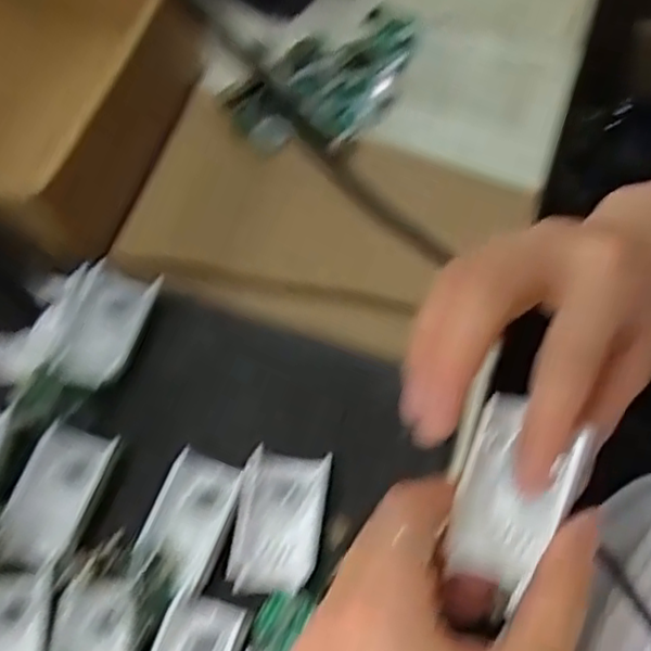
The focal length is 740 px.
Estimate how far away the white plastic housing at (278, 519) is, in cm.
33.7
